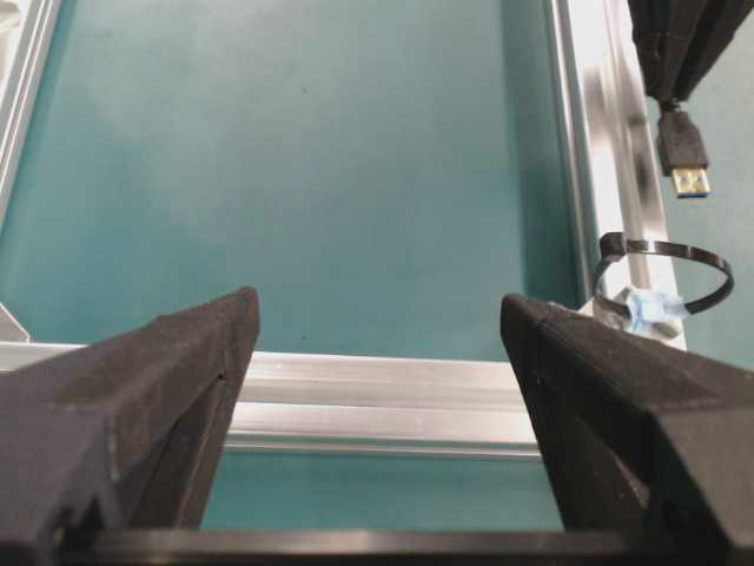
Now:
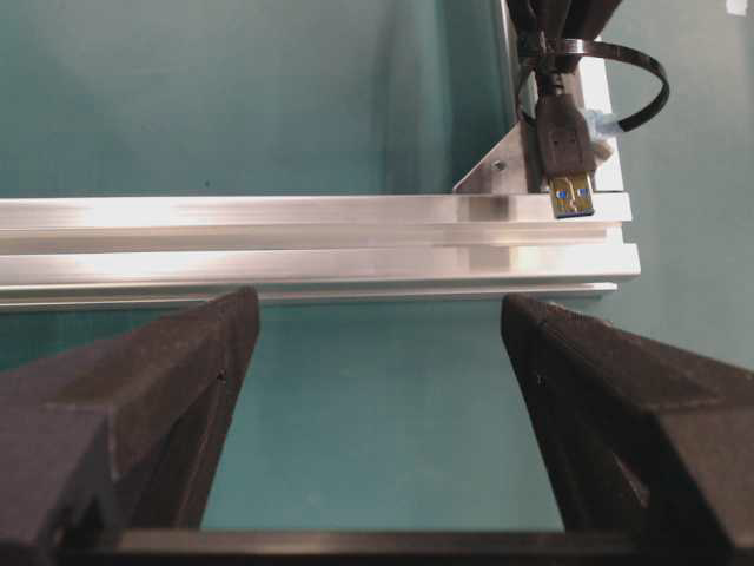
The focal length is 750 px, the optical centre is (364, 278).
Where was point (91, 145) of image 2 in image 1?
[202, 298]
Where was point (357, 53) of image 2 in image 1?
[441, 225]
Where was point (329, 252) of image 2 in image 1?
[416, 412]
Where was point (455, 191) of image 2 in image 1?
hidden
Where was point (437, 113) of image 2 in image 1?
[513, 283]
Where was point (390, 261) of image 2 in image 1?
[472, 423]
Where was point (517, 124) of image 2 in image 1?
[591, 299]
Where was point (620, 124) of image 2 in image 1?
[686, 307]
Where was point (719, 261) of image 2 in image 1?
out of view
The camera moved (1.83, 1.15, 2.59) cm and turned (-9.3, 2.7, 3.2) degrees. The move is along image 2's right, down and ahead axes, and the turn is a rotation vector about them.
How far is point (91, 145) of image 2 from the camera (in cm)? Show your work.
Match in image 1: (202, 298)
Lens distortion: small
With the camera's turn undone = (202, 298) rotated by (9.3, -2.7, -3.2) degrees = (161, 185)
Parallax in x = 161 - 91 = 70 px
Pixels from centre = 161 - 364 = -203 px
Depth = (focal length * move right - pixels from centre * move ahead) / parallax = (750 * 1.83 - (-203) * 2.59) / 70 = (1372.5 - (-525.77)) / 70 = 1898.27 / 70 = 27.1 cm
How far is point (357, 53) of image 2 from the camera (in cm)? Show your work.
Match in image 1: (441, 225)
Lens distortion: small
With the camera's turn undone = (441, 225) rotated by (9.3, -2.7, -3.2) degrees = (400, 97)
Parallax in y = 97 - 53 = 44 px
Pixels from centre = 97 - 278 = -181 px
Depth = (focal length * move down - pixels from centre * move ahead) / parallax = (750 * 1.15 - (-181) * 2.59) / 44 = (862.5 - (-468.79)) / 44 = 1331.29 / 44 = 30.3 cm
